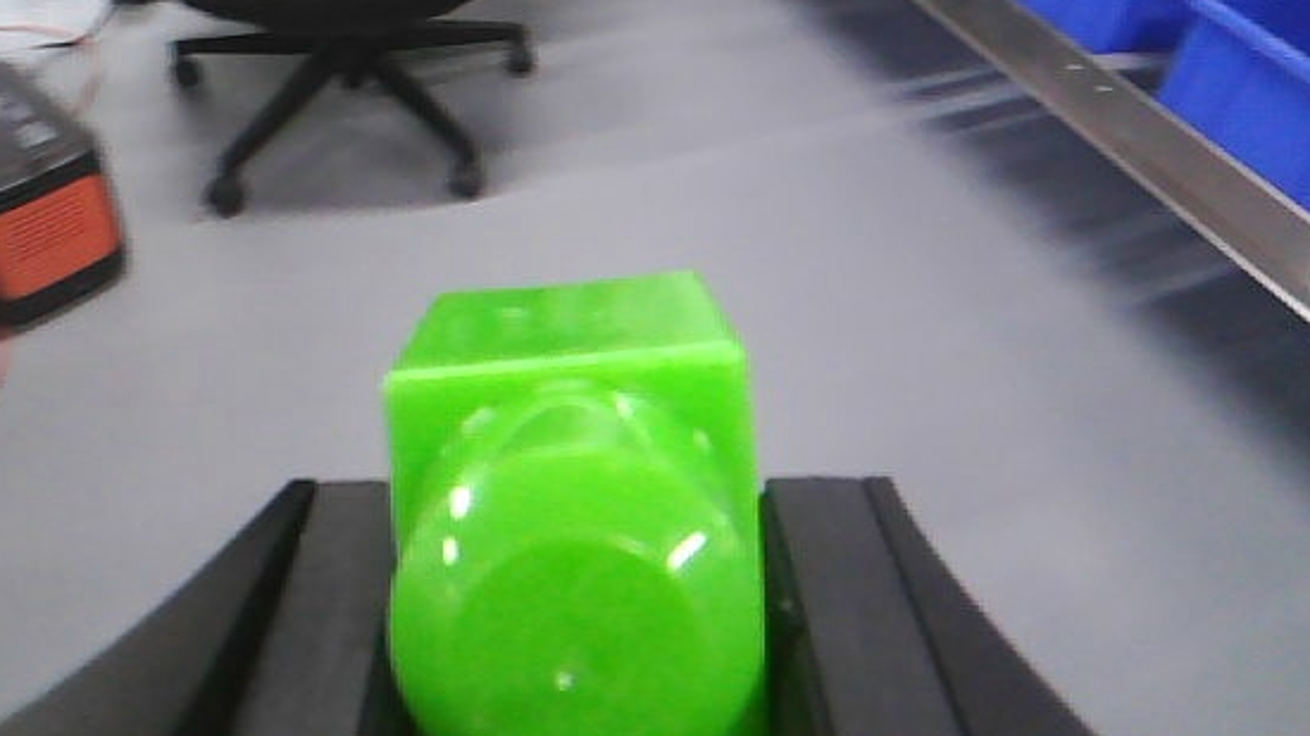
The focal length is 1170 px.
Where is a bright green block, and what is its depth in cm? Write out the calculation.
Position in the image: (579, 649)
Opposite edges: (402, 564), (761, 557)
Apparent span = sqrt((761 - 402)**2 + (564 - 557)**2) = 359 px
Real span ~ 2.9 cm
Distance = focal length * real span / apparent span = 1170 * 2.9 / 359 = 9.5 cm
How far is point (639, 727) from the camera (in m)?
0.091
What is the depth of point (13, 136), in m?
1.585
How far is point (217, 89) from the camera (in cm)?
210.5
